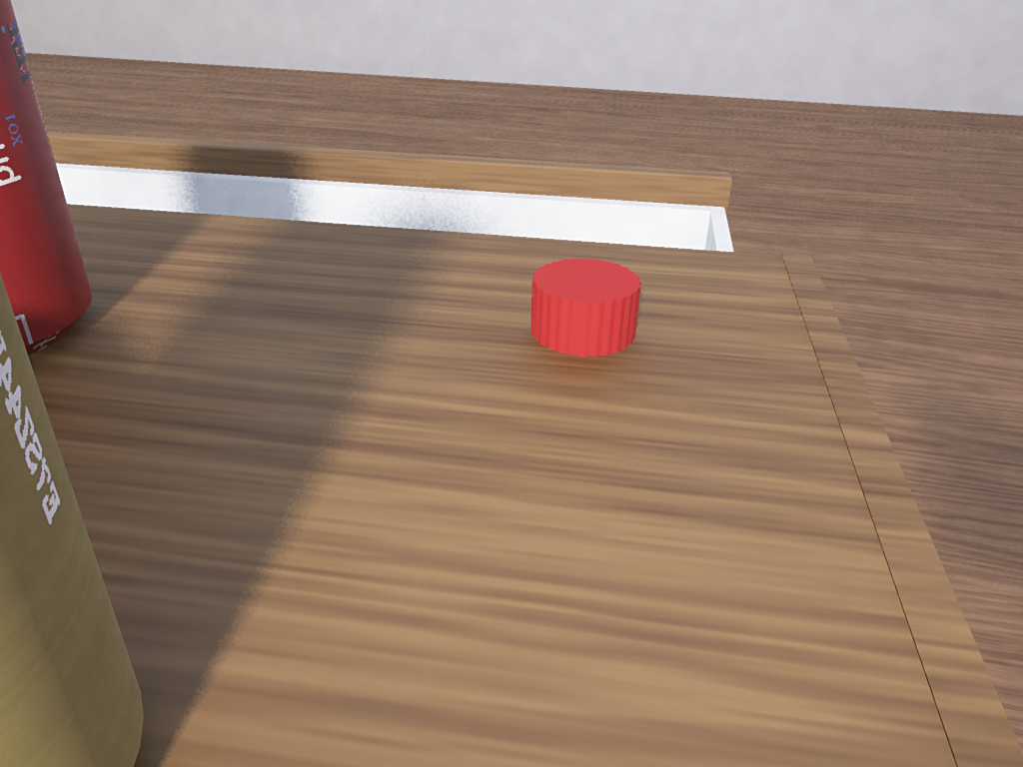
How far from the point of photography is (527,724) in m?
0.14

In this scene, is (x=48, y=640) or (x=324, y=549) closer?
(x=48, y=640)

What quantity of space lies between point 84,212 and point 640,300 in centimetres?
23.9

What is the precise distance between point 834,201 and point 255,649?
1.79m

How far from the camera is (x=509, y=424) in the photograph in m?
0.21

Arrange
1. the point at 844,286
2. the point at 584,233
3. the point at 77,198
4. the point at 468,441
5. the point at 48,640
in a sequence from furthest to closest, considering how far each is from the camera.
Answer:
the point at 844,286
the point at 77,198
the point at 584,233
the point at 468,441
the point at 48,640

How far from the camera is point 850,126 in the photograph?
7.544 ft

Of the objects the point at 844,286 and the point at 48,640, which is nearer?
the point at 48,640

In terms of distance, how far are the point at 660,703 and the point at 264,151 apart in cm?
42.8

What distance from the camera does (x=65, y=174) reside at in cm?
49.9

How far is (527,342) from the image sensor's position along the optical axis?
0.25 meters

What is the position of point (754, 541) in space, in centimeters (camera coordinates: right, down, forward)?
(5.2, 3.4, 17.4)

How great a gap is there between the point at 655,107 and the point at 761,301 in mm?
2361

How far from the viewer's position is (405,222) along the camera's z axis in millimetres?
480

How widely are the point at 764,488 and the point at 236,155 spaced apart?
15.88 inches

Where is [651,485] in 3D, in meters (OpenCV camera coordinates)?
(0.033, 0.024, 0.190)

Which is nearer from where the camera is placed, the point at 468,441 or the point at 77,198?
the point at 468,441

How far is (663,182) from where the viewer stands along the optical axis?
17.81 inches

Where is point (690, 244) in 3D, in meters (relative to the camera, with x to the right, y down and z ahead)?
(0.102, -0.079, 0.460)

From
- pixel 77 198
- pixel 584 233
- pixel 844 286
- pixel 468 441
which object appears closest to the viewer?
pixel 468 441

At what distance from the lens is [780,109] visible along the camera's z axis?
8.108ft

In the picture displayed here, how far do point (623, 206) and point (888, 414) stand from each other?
2.299 feet

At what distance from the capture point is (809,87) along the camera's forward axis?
8.353ft
